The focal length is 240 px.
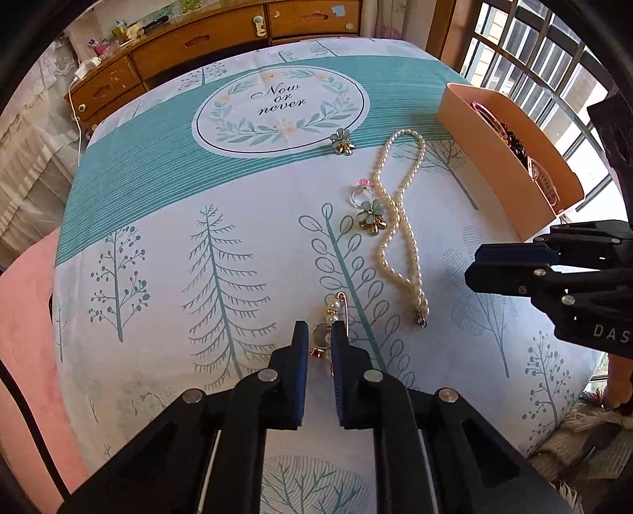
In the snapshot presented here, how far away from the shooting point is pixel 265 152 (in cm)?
19.5

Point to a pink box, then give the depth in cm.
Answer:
(494, 166), 16.6 cm

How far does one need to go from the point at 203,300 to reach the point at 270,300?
0.048m

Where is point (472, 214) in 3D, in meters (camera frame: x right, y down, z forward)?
(0.133, -0.045, 0.171)

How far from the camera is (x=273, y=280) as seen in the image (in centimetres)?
15.6

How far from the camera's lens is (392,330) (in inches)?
5.66

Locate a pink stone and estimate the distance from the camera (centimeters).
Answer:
[360, 192], 17.7 centimeters

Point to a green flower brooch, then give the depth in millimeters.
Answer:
[372, 220], 167 millimeters

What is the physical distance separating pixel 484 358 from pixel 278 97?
12.60 inches

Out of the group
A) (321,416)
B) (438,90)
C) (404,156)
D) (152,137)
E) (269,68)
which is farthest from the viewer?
(269,68)

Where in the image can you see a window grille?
[545,79]

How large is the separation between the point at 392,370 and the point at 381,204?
0.117 meters

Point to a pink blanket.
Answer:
(28, 316)

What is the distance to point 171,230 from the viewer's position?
17.2 cm

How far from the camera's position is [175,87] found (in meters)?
0.266

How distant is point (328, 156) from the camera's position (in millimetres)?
191

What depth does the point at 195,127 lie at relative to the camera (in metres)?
0.216

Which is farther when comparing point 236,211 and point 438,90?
point 438,90

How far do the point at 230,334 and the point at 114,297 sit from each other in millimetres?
119

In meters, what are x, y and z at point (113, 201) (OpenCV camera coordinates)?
(-0.218, -0.073, 0.189)

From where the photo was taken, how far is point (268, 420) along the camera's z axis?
6.6 cm

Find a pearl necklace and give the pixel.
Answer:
(395, 221)

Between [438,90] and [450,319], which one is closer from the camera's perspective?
[450,319]
